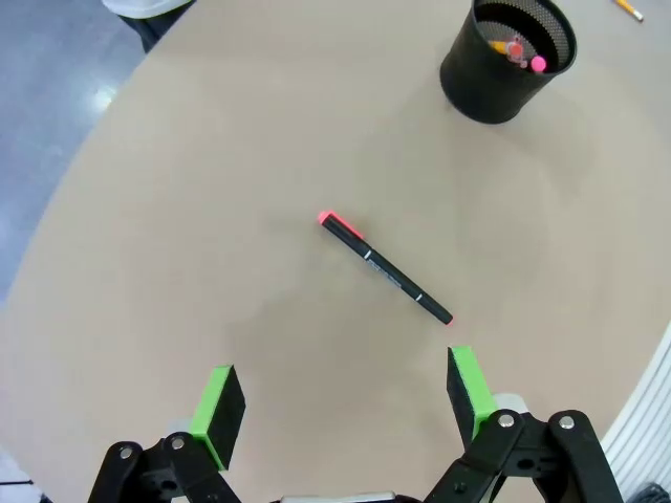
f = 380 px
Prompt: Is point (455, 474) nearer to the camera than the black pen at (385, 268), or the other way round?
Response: point (455, 474)

